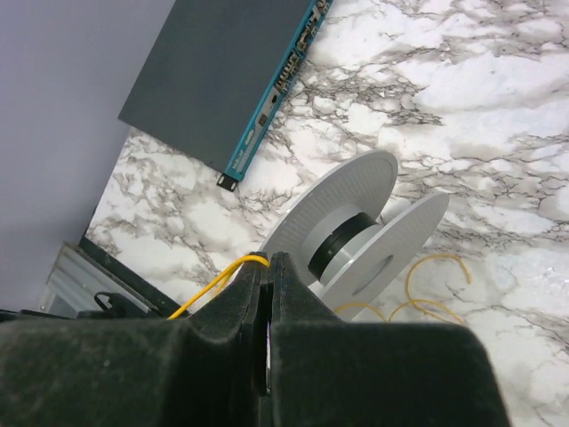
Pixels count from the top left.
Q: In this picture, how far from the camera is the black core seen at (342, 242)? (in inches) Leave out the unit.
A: 12.2
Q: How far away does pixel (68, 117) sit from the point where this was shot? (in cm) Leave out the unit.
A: 63.1
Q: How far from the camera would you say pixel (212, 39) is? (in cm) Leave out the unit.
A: 57.2
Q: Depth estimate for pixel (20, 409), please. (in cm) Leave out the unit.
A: 2.9
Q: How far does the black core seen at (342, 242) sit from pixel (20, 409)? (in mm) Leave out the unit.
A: 291
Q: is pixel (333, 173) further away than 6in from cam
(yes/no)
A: yes
